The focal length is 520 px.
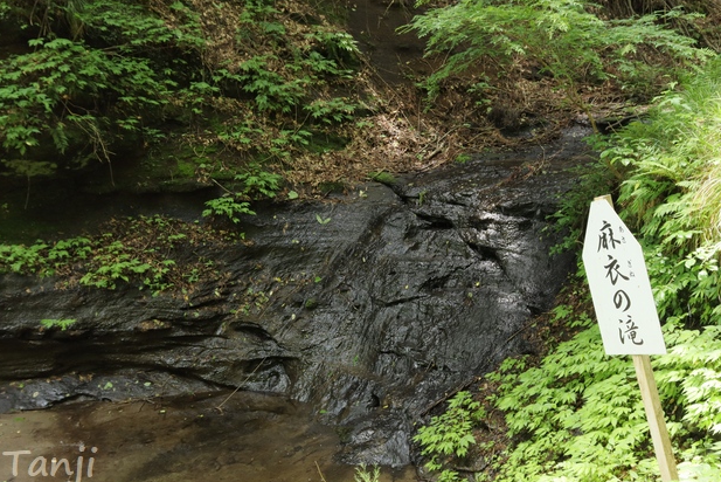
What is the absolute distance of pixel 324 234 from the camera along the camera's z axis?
7.80 metres

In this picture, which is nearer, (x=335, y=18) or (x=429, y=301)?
(x=429, y=301)

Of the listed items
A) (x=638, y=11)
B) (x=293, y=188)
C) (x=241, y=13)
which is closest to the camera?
(x=293, y=188)

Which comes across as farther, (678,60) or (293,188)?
(678,60)

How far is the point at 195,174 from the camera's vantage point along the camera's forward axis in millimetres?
8023

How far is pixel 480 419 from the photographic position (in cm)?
499

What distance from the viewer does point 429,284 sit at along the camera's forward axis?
672cm

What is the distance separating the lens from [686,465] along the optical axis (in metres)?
2.82

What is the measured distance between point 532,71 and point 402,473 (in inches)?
383

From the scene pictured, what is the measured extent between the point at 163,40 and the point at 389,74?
4.72 metres

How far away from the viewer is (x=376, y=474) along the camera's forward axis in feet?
15.0

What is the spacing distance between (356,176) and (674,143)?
523 centimetres

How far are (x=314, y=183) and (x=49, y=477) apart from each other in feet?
17.3

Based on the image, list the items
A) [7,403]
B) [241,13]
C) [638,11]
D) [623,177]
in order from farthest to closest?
[638,11], [241,13], [7,403], [623,177]

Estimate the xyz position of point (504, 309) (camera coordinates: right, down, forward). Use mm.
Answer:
(1678, 799, 6122)

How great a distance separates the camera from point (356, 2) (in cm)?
1232

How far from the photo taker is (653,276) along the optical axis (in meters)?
4.13

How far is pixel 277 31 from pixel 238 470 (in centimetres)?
813

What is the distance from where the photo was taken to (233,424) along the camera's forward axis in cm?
599

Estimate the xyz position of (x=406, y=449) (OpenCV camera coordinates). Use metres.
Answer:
(0.45, 2.08, 5.21)

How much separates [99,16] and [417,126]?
5.71 metres

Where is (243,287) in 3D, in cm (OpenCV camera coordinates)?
(-165, 65, 736)

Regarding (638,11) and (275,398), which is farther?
(638,11)
